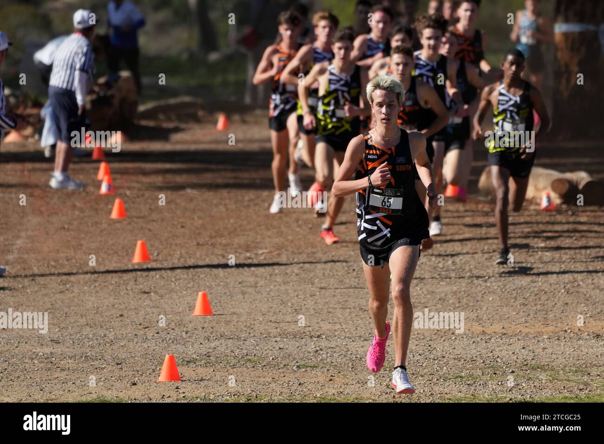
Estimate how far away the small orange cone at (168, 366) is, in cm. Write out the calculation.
Opposite edges: (168, 354), (168, 382)
Real size: about 18.3 cm
Apparent size = 382 - 354 = 28 px
Focal length: about 1070 px
Distance = focal length * real size / apparent size = 1070 * 18.3 / 28 = 699.3 cm
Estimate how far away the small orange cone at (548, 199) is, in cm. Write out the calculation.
Opposite edges: (547, 191), (547, 210)
Real size: about 23.6 cm
Apparent size = 210 - 191 = 19 px
Distance = focal length * real size / apparent size = 1070 * 23.6 / 19 = 1329.1 cm
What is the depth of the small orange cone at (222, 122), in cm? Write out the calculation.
Opposite edges: (223, 113), (220, 131)
Real size: about 35.4 cm
Apparent size = sqrt((223 - 220)^2 + (131 - 113)^2) = 18 px
Distance = focal length * real size / apparent size = 1070 * 35.4 / 18 = 2104.3 cm
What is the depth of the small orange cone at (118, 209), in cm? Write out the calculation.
Opposite edges: (118, 198), (118, 219)
Real size: about 25.4 cm
Apparent size = 219 - 198 = 21 px
Distance = focal length * real size / apparent size = 1070 * 25.4 / 21 = 1294.2 cm
